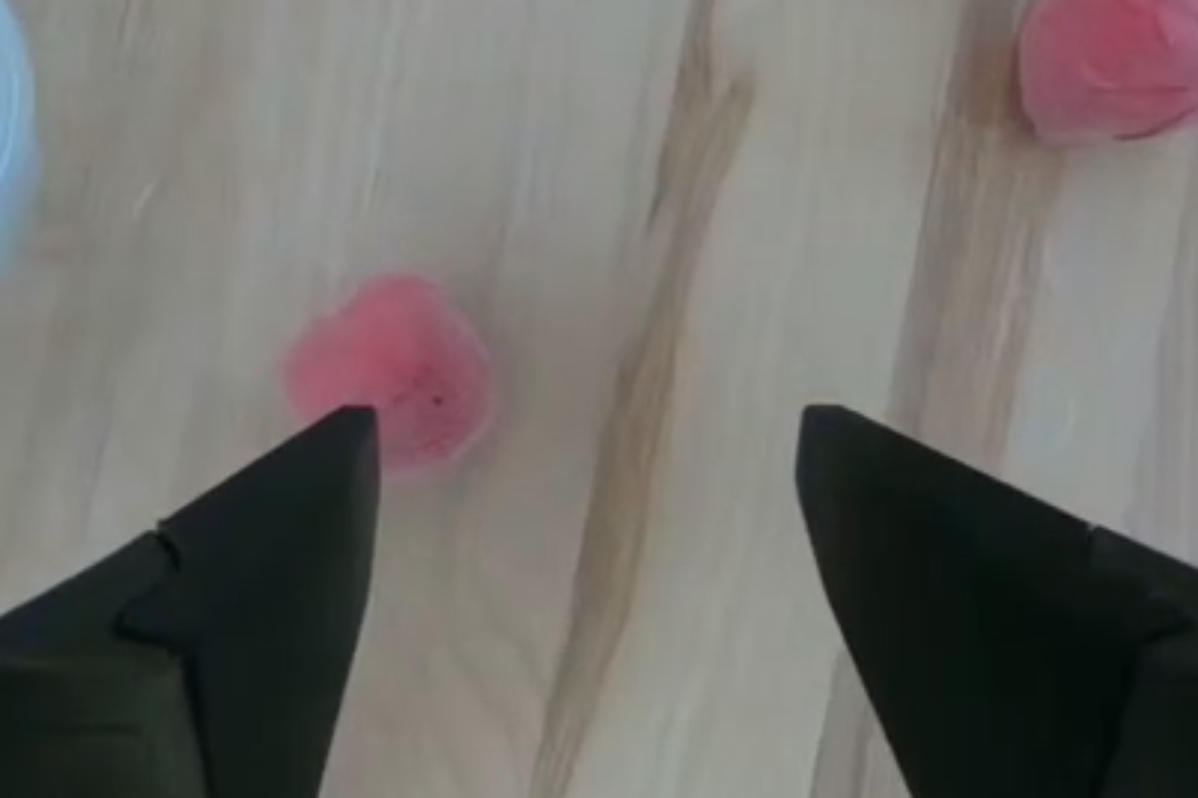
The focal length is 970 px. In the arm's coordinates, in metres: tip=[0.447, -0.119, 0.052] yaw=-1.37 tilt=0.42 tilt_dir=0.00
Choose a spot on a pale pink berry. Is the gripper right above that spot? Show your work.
Pale pink berry: at (391, 373)
Spot straight below the gripper: (541, 422)
Gap right in the picture: about -0.025 m
Gap up in the picture: about 0.008 m
Picture right, in the arm's axes = (cos(yaw), sin(yaw)) = (cos(-1.37), sin(-1.37)) = (0.199, -0.980)
Picture up, in the arm's axes = (-sin(yaw), cos(yaw)) = (0.980, 0.199)
Move = gap right * picture right + gap up * picture up = -0.025 * (0.199, -0.980) + 0.008 * (0.980, 0.199) = (0.003, 0.026) m
Goal = tip + move = (0.447, -0.119) + (0.003, 0.026) = (0.450, -0.093) m
Distance to move = sqrt(0.003^2 + 0.026^2) = 0.026 m
Lined up (within 0.02 m)? 0.026 >= 0.02, so no
